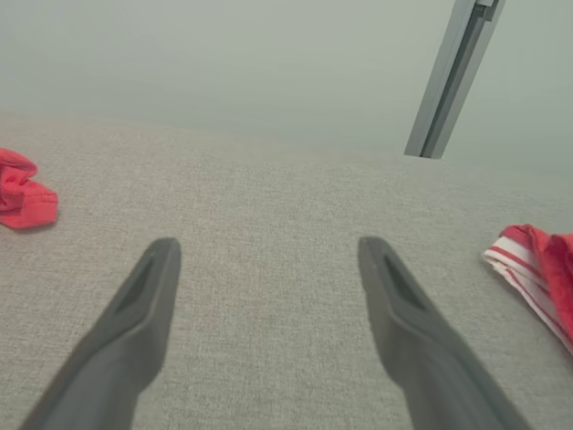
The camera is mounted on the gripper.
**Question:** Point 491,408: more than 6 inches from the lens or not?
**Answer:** no

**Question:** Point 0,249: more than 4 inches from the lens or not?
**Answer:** yes

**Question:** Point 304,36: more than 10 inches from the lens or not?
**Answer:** yes

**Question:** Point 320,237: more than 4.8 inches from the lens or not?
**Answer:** yes

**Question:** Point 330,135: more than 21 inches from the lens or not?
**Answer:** yes

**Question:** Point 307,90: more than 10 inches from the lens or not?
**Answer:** yes

